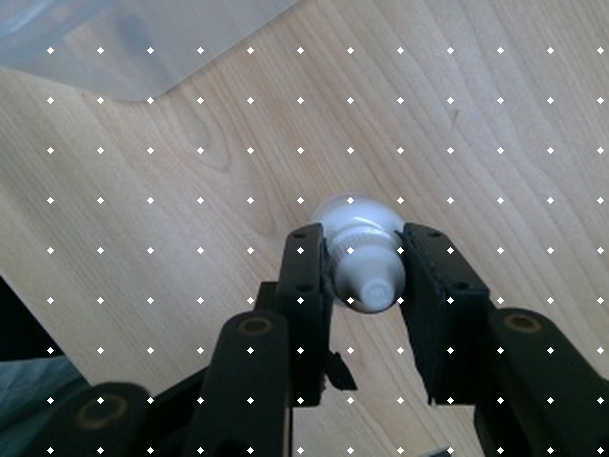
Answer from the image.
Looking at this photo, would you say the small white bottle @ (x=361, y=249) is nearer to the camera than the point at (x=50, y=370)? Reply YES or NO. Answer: YES.
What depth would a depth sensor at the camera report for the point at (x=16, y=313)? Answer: Approximately 277 mm.
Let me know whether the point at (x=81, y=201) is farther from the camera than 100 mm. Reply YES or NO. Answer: YES.
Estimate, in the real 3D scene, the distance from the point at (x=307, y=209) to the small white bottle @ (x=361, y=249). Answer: Approximately 100 mm.
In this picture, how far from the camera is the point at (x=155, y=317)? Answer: Approximately 203 mm.
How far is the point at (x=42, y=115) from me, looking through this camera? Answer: Approximately 190 mm.
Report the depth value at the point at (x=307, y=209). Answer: Approximately 195 mm.
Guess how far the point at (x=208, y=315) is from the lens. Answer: Approximately 203 mm.
